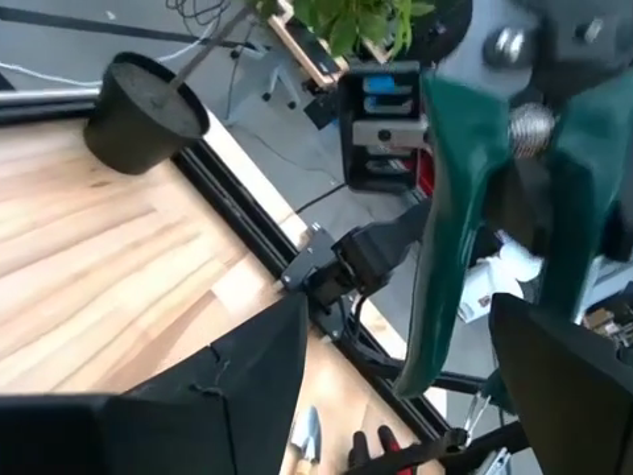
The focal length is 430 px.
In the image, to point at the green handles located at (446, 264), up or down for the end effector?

up

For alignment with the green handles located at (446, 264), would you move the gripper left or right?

right

